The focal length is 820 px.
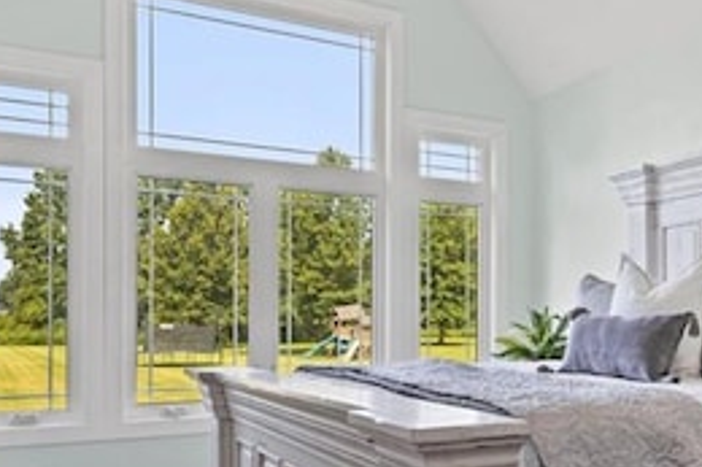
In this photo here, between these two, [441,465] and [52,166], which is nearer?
[441,465]

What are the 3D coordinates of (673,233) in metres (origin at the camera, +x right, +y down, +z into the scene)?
(1.58, -0.01, 3.81)

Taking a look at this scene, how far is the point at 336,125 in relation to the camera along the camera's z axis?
16.1 feet

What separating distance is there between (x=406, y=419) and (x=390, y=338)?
11.5ft

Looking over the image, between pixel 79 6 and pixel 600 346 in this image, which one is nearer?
pixel 600 346

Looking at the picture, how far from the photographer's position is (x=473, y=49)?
5.16 m

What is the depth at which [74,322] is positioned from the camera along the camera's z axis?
14.1 feet

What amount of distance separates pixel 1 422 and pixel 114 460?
51 cm

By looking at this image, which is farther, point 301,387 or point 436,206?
point 436,206

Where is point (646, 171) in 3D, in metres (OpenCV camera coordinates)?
(1.47, -0.32, 3.91)

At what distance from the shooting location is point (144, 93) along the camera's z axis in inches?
180

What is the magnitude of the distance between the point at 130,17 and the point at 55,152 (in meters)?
0.76

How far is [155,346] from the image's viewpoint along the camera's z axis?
442cm

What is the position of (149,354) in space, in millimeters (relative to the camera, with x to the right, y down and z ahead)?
(-977, 636, 4401)

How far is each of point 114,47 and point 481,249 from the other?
7.50 ft

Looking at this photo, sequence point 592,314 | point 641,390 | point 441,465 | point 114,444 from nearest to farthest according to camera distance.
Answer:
point 441,465 < point 641,390 < point 592,314 < point 114,444

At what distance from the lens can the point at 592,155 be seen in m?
4.69

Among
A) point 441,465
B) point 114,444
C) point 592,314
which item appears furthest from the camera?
point 114,444

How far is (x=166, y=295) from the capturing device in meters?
4.48

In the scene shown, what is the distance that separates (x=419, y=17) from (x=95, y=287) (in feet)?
7.75

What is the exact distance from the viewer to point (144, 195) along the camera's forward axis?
177 inches

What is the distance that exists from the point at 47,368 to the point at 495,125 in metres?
2.83

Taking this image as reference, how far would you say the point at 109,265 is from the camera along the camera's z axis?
14.1ft
